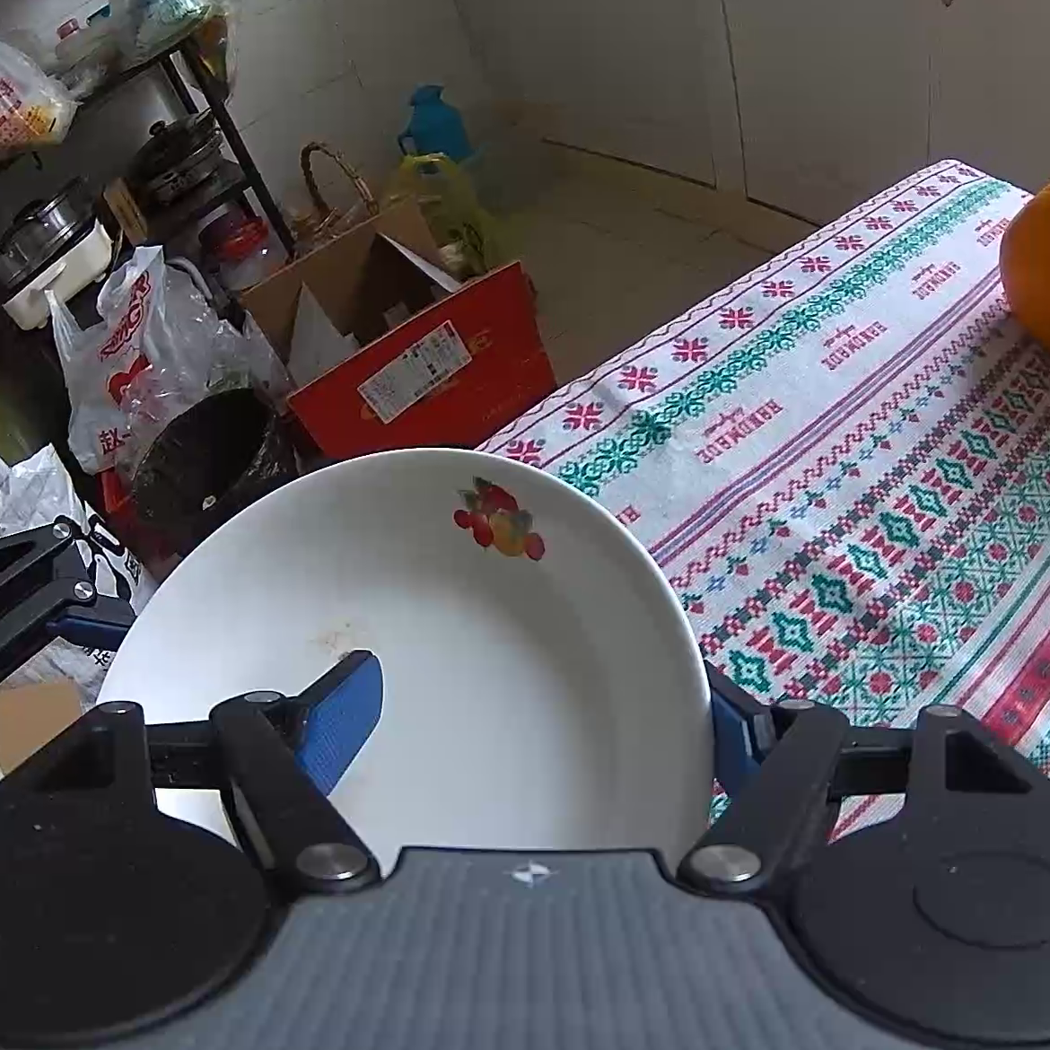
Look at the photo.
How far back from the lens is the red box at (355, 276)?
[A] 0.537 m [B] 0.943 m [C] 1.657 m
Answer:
[B] 0.943 m
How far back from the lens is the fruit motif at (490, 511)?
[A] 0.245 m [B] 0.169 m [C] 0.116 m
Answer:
[B] 0.169 m
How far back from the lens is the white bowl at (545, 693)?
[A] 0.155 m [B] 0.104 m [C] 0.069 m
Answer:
[A] 0.155 m
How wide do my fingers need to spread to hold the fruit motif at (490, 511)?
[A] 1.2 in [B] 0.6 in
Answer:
[B] 0.6 in
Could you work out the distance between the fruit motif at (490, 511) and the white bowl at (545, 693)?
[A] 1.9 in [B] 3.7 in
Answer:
[A] 1.9 in
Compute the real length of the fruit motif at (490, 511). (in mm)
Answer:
27 mm
